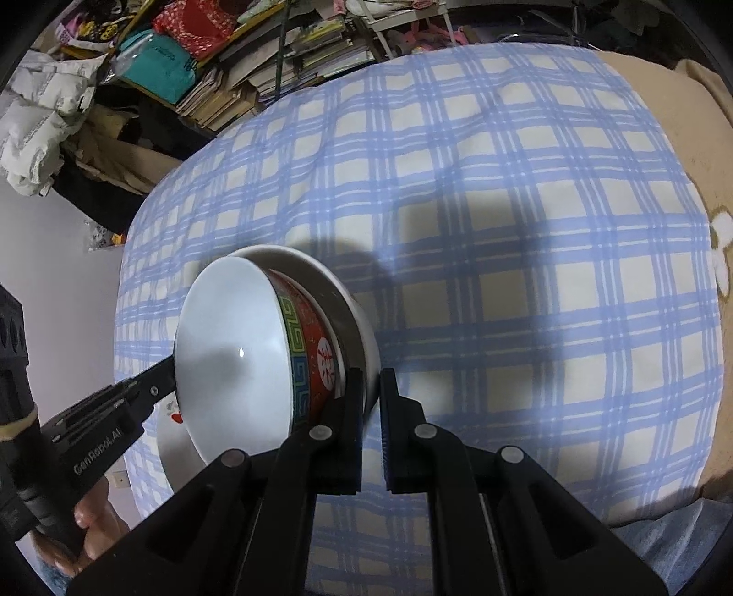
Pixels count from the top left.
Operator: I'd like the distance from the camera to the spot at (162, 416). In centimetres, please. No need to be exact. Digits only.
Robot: 24
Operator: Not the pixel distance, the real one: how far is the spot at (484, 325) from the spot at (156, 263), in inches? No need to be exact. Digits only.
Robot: 17
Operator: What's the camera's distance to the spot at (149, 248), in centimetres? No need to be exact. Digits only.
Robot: 36
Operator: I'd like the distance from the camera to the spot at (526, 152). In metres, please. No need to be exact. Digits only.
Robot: 0.16
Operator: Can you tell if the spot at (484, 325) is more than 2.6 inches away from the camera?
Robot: yep
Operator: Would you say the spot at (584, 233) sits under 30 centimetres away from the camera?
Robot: yep
